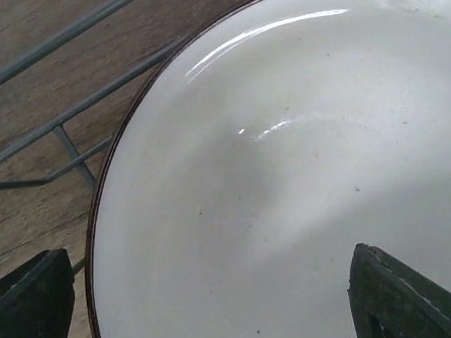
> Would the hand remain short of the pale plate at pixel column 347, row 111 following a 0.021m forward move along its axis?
yes
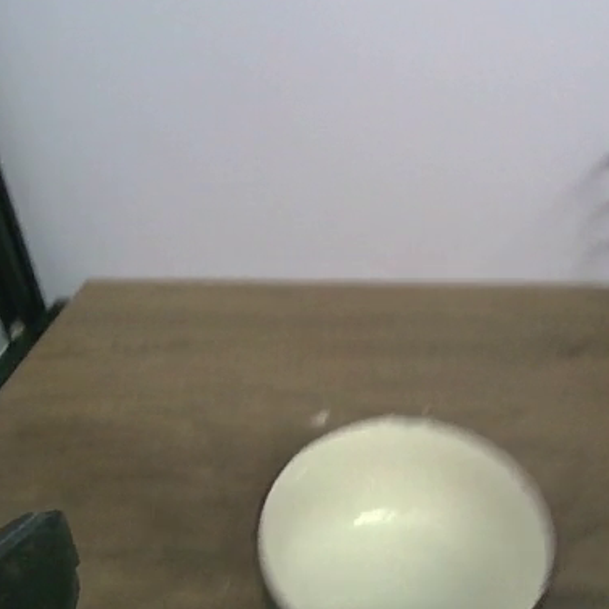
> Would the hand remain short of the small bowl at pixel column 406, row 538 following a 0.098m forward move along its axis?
yes
